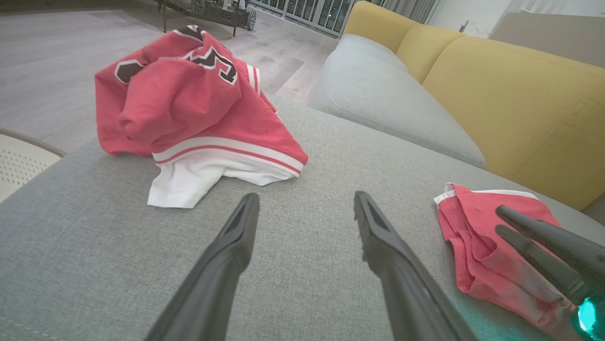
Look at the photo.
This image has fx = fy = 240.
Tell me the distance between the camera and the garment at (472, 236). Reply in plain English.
In camera coordinates, the garment at (472, 236) has a depth of 238 millimetres.

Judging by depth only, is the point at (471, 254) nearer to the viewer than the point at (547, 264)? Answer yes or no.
no

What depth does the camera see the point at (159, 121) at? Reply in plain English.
From the viewpoint of this photo, the point at (159, 121) is 168 millimetres away.

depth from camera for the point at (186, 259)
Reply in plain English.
The point at (186, 259) appears at a camera distance of 186 millimetres.

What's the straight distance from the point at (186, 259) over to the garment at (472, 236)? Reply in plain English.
The actual distance between the point at (186, 259) and the garment at (472, 236) is close to 269 millimetres.

